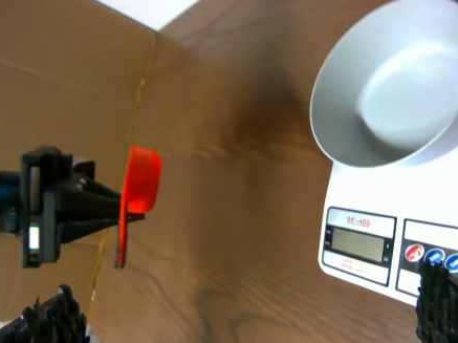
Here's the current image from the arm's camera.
Should a planner that only sees the left half of the picture be able to grasp the blue button at (456,261)?

no

Would turning the camera right swing it toward or away from the blue button at (456,261)?

toward

